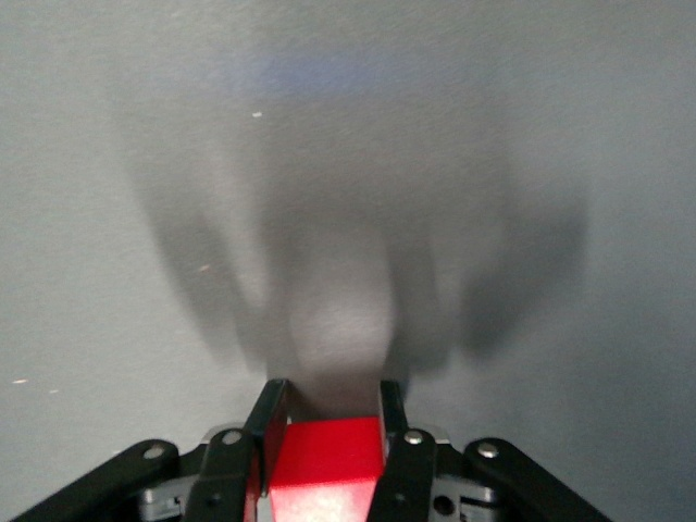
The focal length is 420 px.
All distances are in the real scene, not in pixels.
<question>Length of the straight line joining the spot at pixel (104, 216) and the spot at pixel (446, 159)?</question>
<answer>10.8 centimetres</answer>
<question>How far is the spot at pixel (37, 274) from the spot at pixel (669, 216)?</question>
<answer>20.6 centimetres</answer>
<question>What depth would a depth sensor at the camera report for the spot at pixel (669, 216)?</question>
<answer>13.1 centimetres</answer>
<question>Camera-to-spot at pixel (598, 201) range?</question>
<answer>13.0 centimetres</answer>
